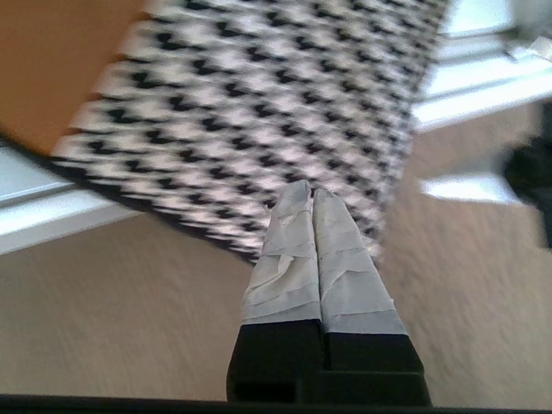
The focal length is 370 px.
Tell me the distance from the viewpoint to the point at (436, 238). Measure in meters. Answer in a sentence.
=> The point at (436, 238) sits 0.553 meters from the camera.
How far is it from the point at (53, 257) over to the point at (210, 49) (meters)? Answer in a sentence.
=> The segment joining the point at (53, 257) and the point at (210, 49) has a length of 0.241 meters.
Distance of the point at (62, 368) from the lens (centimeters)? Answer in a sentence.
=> The range from the camera to the point at (62, 368) is 32.4 centimeters.
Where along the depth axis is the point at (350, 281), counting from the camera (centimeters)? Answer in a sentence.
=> The estimated depth of the point at (350, 281) from the camera is 9.1 centimeters.
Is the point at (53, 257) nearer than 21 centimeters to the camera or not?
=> No
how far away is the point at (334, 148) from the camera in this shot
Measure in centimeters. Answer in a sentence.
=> The range from the camera to the point at (334, 148) is 23.8 centimeters.
